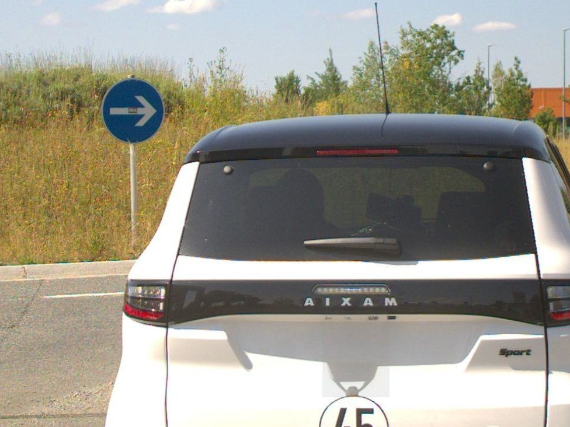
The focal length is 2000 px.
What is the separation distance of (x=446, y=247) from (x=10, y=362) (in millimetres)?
6285

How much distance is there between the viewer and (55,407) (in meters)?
9.75

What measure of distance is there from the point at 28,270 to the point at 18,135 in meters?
6.26

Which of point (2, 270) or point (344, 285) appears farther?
point (2, 270)

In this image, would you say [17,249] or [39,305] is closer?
[39,305]

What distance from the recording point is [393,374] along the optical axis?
5.37 metres

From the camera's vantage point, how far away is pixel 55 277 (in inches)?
640

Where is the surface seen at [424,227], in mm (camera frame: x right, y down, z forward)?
(378, 37, 5431)

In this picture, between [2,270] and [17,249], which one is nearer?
[2,270]

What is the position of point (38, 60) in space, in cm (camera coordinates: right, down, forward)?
(-314, -194, 2539)

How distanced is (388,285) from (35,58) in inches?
804

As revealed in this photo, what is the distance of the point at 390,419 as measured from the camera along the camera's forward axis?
5401mm

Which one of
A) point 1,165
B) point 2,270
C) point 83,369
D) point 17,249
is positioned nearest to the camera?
point 83,369

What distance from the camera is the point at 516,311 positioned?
5472 mm

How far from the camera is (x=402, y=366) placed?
5.48 metres

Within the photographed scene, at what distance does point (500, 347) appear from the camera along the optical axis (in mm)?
5417

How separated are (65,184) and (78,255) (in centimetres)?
329

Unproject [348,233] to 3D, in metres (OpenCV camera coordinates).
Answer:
(0.17, 0.05, 5.49)

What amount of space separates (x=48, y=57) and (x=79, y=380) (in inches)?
591

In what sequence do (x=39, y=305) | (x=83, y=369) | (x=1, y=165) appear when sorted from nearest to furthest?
(x=83, y=369) < (x=39, y=305) < (x=1, y=165)

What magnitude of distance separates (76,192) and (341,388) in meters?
14.7

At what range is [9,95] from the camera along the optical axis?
23.8m

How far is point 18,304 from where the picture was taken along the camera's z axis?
14504 millimetres
